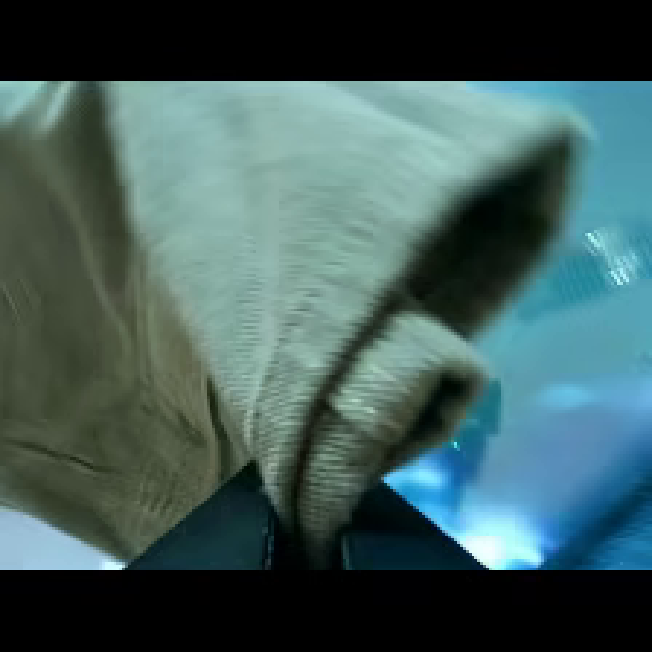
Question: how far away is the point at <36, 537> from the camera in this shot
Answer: 34.1 centimetres

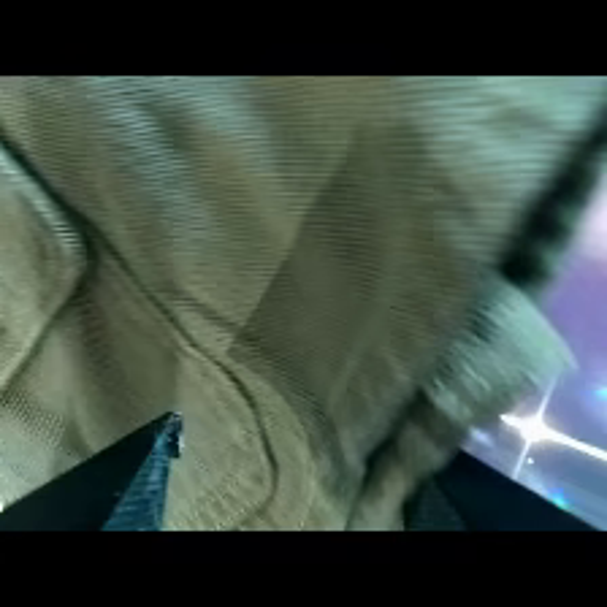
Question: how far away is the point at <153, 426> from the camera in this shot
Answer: 15.6 centimetres

